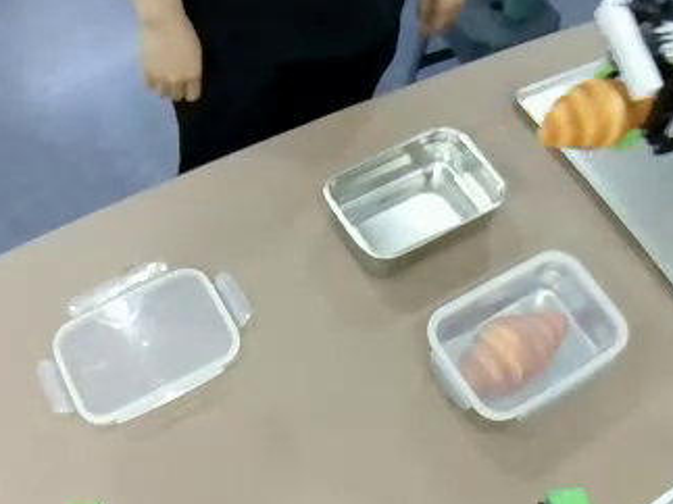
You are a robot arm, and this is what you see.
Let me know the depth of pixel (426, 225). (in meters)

That's 0.871m.

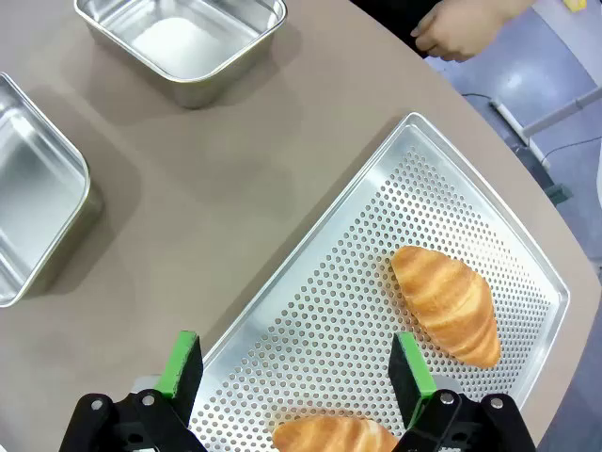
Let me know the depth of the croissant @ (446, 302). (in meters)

That's 0.246m.

